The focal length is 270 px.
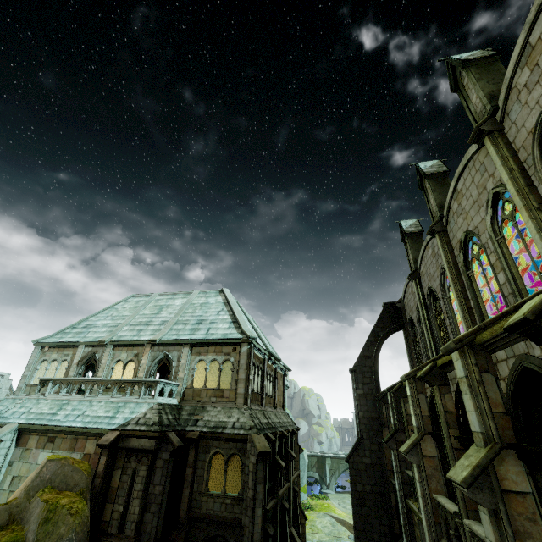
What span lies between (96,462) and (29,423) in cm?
545

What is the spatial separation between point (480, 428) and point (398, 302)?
66.6 feet

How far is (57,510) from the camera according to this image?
10367mm

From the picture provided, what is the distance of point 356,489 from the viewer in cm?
1945

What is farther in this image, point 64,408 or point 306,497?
point 306,497

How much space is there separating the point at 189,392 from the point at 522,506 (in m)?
16.7

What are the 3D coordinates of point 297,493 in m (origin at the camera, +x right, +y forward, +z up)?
(2.28, 23.12, -18.97)

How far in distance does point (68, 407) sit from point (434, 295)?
2385 cm

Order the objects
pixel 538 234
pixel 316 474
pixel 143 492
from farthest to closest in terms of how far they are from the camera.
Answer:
1. pixel 316 474
2. pixel 143 492
3. pixel 538 234

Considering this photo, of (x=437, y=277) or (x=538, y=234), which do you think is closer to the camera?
(x=538, y=234)

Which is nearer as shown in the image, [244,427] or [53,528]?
[53,528]

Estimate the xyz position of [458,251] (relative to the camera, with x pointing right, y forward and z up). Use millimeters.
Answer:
(9426, 13617, 1000)

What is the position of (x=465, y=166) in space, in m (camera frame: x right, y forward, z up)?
(8.80, 12.27, 4.74)

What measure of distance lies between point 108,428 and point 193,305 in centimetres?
1110

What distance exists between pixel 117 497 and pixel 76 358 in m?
11.6

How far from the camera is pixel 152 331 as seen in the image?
2122 centimetres

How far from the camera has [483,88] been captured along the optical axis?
1024 centimetres

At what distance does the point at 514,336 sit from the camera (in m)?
5.36

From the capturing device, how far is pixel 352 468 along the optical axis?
65.8 ft

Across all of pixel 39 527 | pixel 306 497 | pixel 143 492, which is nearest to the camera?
pixel 39 527

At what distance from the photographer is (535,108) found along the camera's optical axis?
8125mm

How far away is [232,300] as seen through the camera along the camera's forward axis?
23.6 meters

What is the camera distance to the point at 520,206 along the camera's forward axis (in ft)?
27.3
